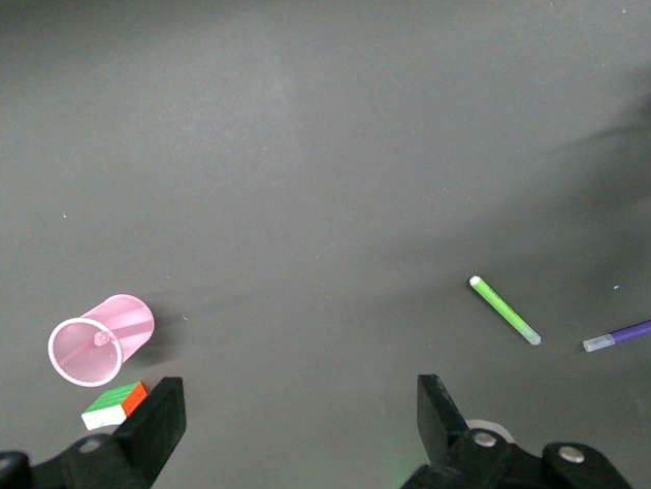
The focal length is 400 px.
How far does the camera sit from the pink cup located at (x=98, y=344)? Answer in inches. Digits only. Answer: 21.3
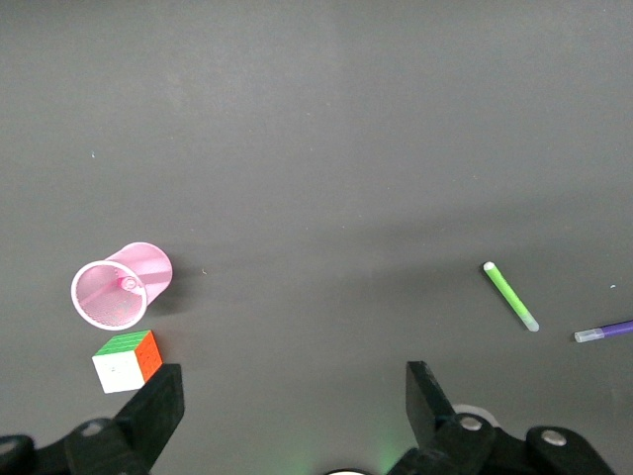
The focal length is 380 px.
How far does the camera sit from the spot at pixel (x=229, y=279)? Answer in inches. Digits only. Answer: 21.7
